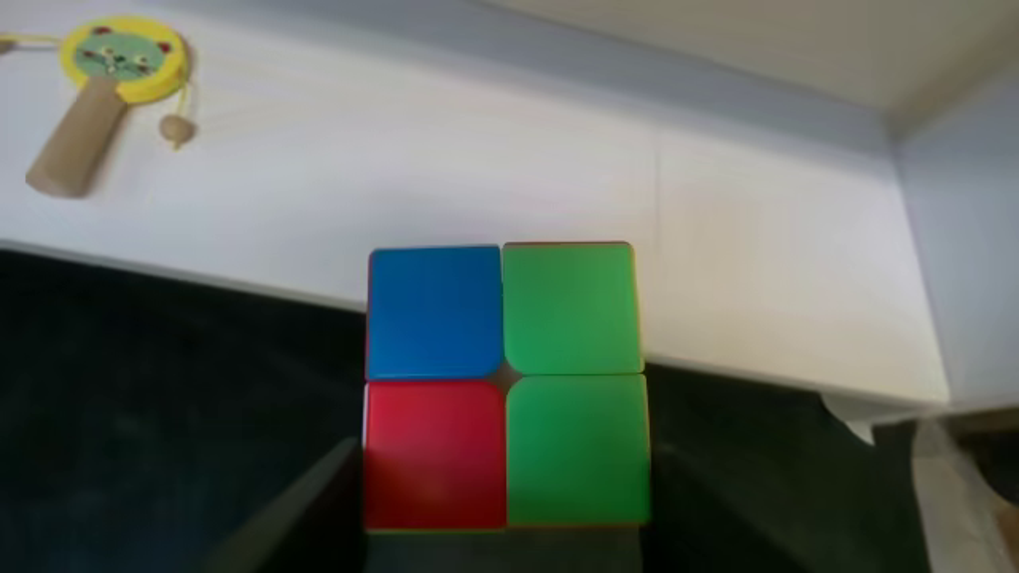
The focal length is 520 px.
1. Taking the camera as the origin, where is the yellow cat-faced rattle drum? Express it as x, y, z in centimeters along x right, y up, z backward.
-18.2, 11.3, -24.5
